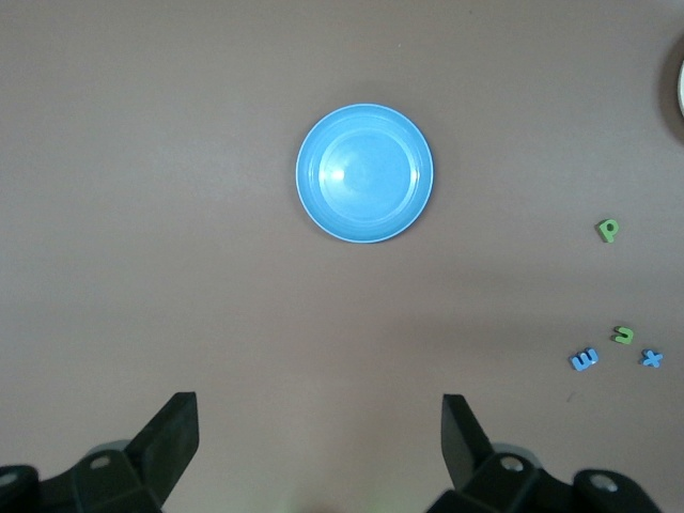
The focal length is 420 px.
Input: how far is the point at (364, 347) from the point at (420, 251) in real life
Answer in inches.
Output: about 6.9in
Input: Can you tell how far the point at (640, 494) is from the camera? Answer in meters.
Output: about 0.093m
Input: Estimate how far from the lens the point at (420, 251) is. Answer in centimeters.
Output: about 63.6cm
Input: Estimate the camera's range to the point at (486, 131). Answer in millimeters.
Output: about 611mm
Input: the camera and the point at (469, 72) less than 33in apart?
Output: yes
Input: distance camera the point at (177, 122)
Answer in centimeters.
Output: about 62.9cm
